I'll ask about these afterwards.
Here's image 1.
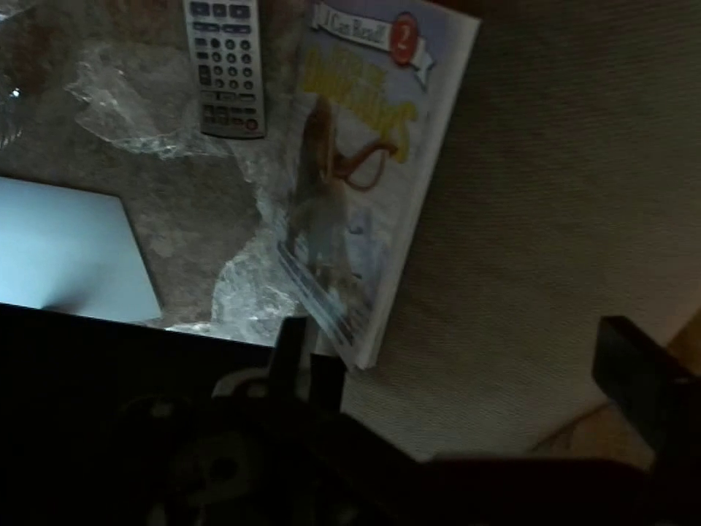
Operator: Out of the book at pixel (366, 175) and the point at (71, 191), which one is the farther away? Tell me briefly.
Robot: I think the point at (71, 191).
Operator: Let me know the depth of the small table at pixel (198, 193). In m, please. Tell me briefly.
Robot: Roughly 0.466 meters.
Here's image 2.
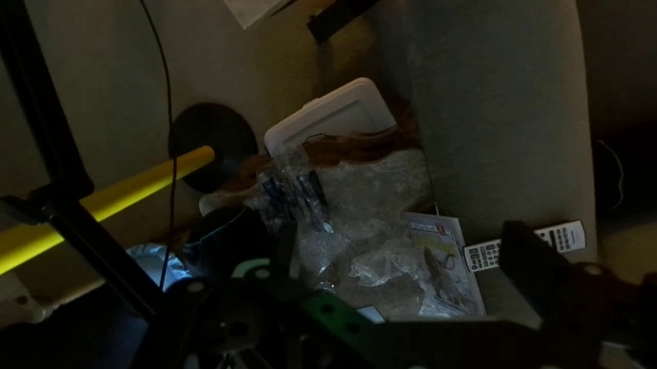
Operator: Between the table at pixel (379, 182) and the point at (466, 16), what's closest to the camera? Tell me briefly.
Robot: The point at (466, 16).
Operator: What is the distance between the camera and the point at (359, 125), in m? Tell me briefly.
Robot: Looks like 1.212 meters.
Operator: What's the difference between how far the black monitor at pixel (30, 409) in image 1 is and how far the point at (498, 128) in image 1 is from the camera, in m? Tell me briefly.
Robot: Estimated 0.100 meters.
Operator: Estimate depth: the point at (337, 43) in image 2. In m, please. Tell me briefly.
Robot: Depth: 1.268 meters.
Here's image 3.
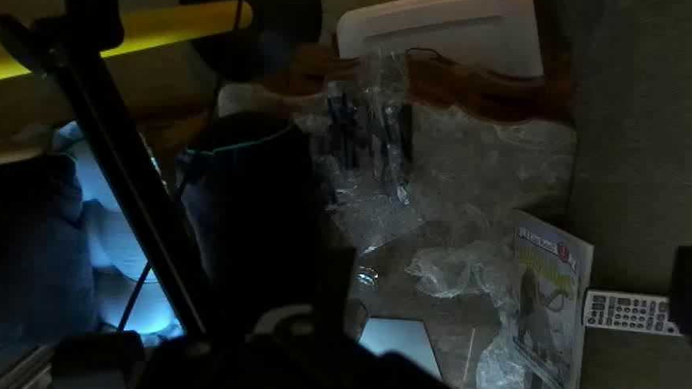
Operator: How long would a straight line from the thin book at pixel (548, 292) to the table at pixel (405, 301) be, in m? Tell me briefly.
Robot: It's about 0.250 meters.
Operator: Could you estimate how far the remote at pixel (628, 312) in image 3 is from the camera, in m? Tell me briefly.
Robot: It's 0.667 meters away.
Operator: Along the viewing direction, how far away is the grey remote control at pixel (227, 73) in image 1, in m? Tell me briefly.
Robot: About 0.393 meters from the camera.
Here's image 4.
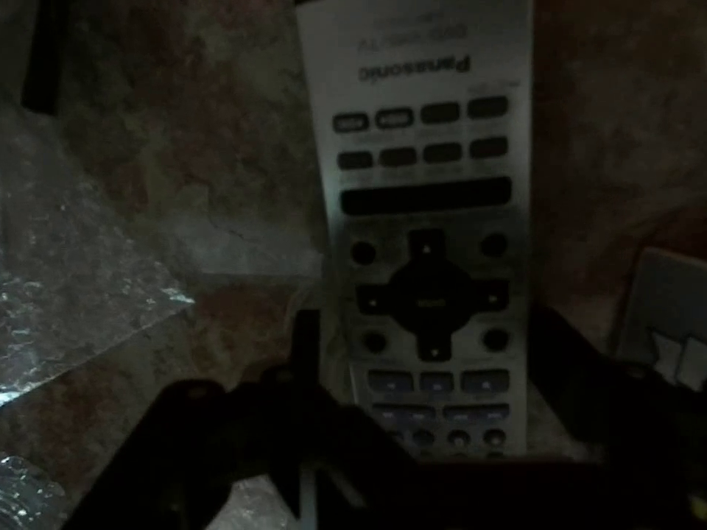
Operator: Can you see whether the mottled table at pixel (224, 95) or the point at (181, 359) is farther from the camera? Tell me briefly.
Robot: the point at (181, 359)
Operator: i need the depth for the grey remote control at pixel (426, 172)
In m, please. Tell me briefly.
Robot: Estimated at 0.133 meters.
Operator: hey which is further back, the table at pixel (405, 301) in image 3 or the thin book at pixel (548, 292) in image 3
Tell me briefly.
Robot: The table lies farther out.
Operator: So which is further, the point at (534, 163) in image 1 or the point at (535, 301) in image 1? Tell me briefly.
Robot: The point at (535, 301) in image 1 is further.
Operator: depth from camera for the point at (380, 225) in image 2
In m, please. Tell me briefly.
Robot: Approximately 0.850 meters.
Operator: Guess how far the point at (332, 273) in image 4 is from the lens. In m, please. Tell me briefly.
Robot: 0.180 meters or so.
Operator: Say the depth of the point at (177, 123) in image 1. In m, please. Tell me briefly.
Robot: Roughly 0.420 meters.
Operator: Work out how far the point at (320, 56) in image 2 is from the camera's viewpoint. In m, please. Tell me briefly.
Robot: 1.290 meters.
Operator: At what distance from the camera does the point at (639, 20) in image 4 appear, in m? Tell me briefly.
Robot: 0.140 meters, roughly.
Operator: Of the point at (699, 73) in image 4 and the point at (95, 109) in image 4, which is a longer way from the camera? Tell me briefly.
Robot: I think the point at (95, 109) in image 4.
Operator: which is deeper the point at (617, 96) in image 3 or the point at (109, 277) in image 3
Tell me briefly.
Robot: The point at (109, 277) in image 3 is deeper.
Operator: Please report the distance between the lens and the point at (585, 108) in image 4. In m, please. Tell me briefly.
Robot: Maybe 0.150 meters.
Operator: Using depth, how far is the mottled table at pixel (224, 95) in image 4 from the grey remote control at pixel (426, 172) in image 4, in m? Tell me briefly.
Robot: My estimate is 0.070 meters.
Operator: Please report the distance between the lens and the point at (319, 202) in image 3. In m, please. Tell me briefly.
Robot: I'd estimate 0.888 meters.
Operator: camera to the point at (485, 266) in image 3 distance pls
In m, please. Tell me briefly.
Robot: Somewhere near 0.871 meters.
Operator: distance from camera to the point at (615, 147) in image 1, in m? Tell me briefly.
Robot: About 0.258 meters.
